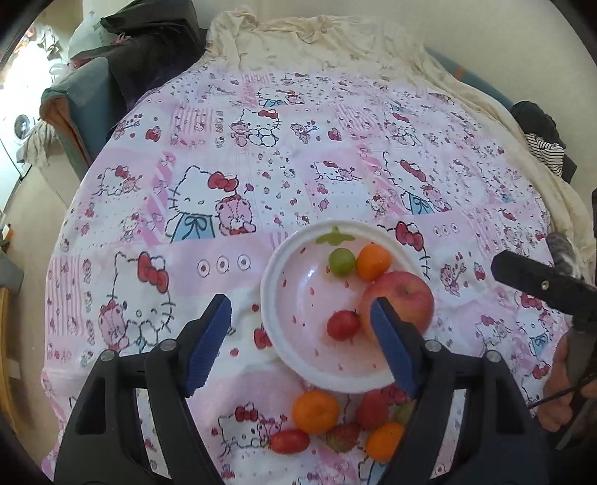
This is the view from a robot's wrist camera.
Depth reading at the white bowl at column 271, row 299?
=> Its depth is about 22.0 cm.
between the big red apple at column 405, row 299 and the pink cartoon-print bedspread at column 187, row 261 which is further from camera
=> The more distant is the pink cartoon-print bedspread.
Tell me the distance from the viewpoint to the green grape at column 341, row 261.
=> Close to 25.3 cm.
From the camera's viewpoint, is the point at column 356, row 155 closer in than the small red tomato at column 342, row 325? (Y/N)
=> N
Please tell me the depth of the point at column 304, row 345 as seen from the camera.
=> It's about 21.5 cm away.
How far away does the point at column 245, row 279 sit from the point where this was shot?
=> Maybe 23.2 cm.
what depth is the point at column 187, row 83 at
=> 37.9 cm from the camera.
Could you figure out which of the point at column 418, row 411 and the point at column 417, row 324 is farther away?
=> Probably the point at column 417, row 324.
